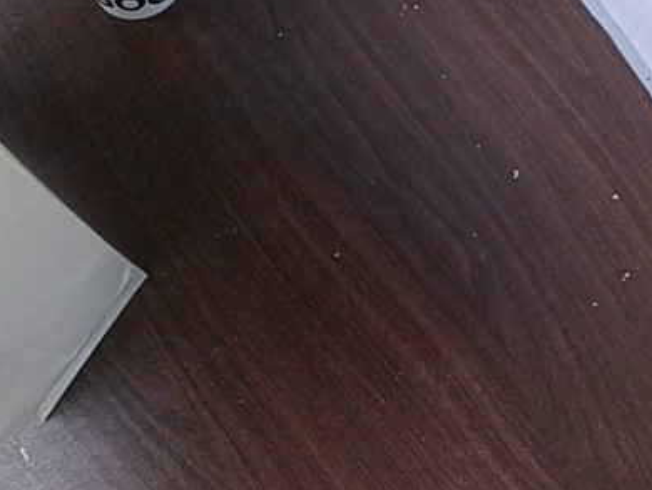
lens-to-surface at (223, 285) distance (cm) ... 32
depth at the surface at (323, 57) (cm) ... 36
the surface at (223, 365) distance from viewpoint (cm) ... 32
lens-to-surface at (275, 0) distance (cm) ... 36
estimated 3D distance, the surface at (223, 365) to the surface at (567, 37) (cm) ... 35
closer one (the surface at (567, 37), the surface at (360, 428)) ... surface at (360, 428)
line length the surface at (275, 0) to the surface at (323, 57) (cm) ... 5
